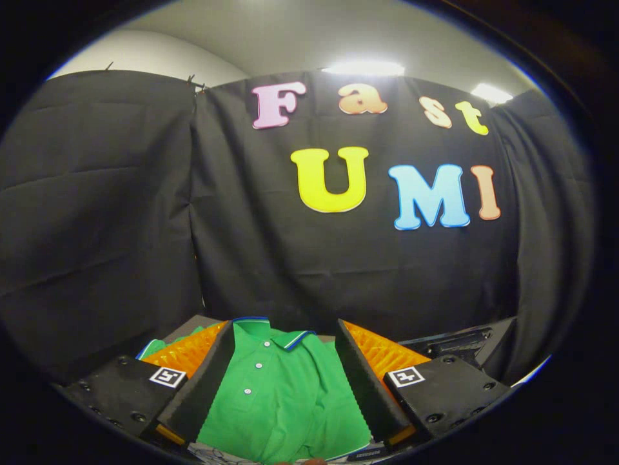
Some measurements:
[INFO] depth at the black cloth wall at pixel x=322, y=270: 884 mm
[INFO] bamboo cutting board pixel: no bamboo cutting board visible
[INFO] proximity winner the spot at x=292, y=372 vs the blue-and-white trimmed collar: the spot at x=292, y=372
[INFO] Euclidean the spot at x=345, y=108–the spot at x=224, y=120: 577 mm
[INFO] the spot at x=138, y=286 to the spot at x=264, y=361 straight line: 697 mm
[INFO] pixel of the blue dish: blue dish not found
